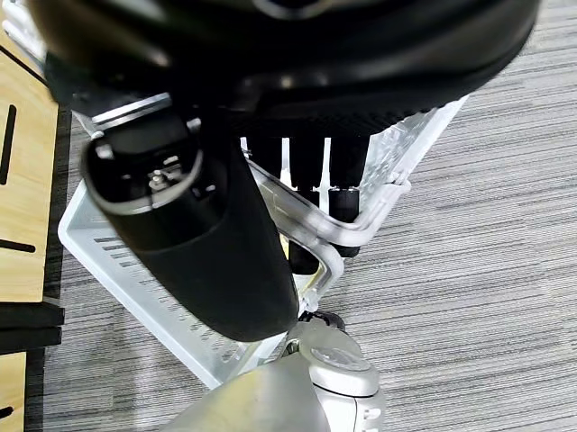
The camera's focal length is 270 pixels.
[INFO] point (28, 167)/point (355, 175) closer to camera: Point (355, 175)
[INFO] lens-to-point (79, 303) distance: 666 mm
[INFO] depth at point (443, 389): 542 mm
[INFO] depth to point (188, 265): 64 mm
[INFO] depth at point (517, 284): 580 mm
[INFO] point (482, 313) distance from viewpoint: 571 mm
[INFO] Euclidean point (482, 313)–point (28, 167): 1065 mm
